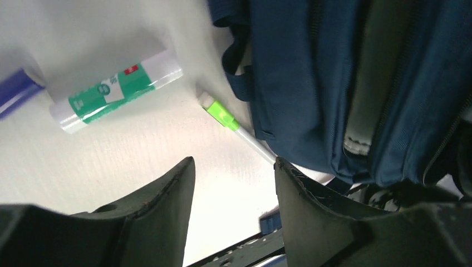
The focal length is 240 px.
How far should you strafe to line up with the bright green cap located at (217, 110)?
1.4cm to the left
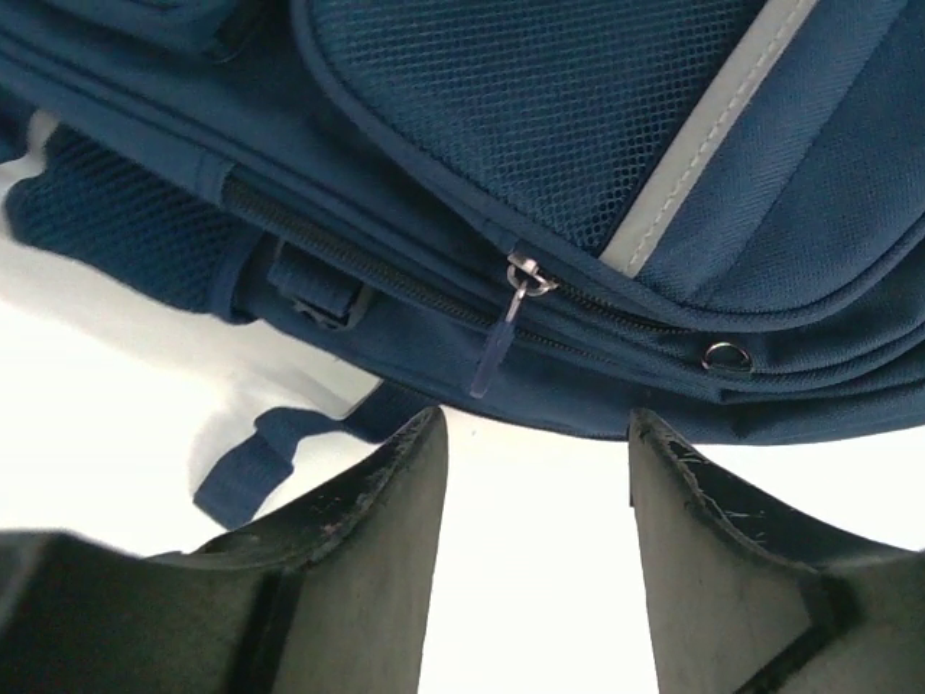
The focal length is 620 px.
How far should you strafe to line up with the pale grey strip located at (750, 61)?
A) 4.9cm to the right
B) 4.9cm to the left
A)
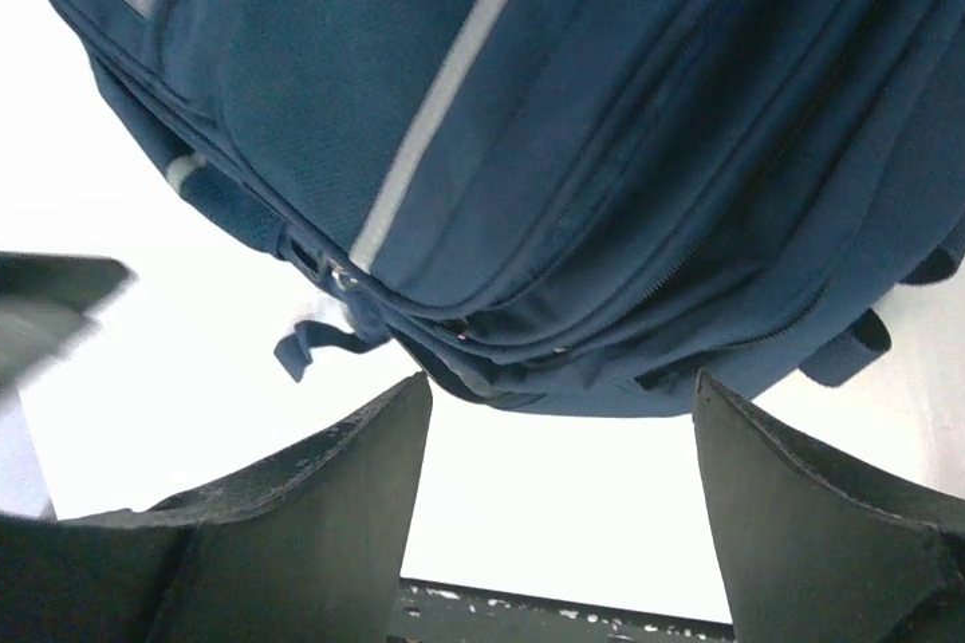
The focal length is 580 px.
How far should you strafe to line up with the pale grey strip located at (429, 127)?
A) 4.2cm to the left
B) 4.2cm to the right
A)
